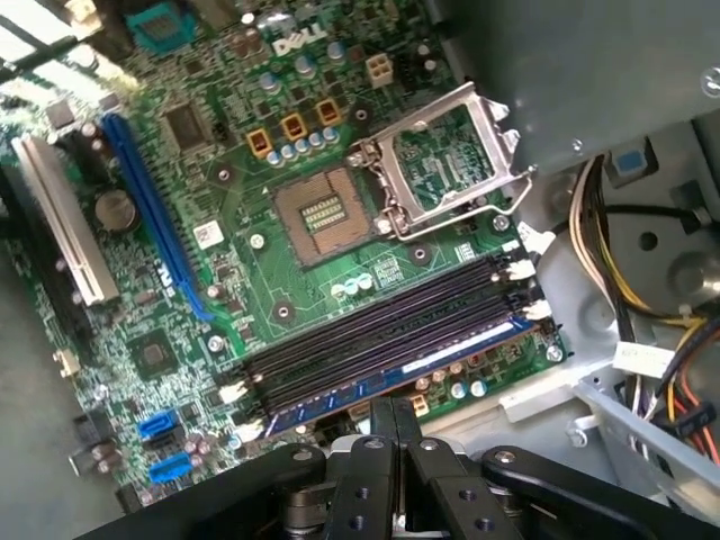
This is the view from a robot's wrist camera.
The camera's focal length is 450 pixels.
depth at the surface at (362, 194) (m) = 0.222
lens-to-ram at (394, 365) distance (m) = 0.220
the surface at (331, 23) distance to camera (m) = 0.216
3D distance between the surface at (362, 194) and the ram at (394, 365) (m) = 0.086
camera range to the surface at (491, 421) (m) = 0.243
farther from lens, the surface at (509, 35) or the surface at (612, 215) = surface at (612, 215)
dist the surface at (509, 35) to the surface at (476, 161) (m) = 0.062
the surface at (648, 183) distance from lens (m) = 0.229
